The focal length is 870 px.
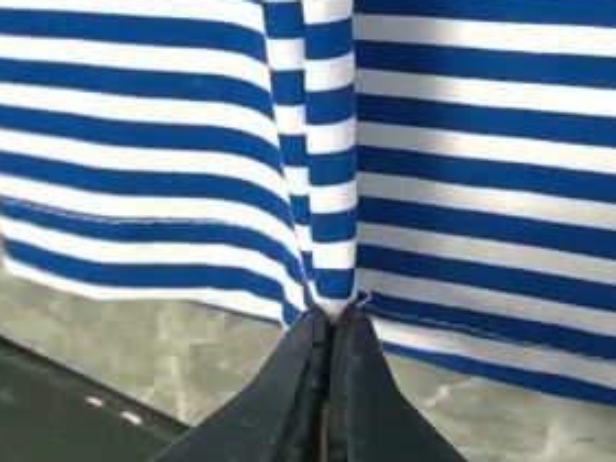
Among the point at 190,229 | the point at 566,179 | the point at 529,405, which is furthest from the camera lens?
the point at 190,229

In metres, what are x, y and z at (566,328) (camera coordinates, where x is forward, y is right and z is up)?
(0.154, 0.047, -0.018)

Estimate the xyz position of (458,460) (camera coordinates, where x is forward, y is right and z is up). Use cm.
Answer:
(8.3, 1.5, -2.2)

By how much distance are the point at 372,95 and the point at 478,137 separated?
0.066 ft

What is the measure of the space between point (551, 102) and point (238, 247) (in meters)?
0.073

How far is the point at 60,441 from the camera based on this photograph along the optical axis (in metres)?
0.233

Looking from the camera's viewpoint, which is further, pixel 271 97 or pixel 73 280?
pixel 73 280

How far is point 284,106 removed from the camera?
15.3 cm

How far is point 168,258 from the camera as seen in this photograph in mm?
191

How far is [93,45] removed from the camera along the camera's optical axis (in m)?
0.177

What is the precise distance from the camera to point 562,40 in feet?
0.443

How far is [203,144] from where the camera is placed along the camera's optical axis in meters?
0.175

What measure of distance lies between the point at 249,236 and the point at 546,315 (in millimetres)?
62

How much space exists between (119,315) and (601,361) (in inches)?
4.41

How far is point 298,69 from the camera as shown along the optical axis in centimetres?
14.8

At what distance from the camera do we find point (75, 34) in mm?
178

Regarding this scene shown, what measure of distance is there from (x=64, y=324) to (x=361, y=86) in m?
0.107

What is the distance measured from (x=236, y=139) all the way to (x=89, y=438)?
0.101 meters

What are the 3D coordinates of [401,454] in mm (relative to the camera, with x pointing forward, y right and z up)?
(85, 9, -22)

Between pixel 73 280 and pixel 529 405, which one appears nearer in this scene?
pixel 529 405

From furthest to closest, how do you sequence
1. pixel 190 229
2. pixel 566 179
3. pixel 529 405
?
pixel 190 229
pixel 529 405
pixel 566 179

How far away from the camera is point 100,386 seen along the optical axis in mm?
222

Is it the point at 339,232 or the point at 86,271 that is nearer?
the point at 339,232
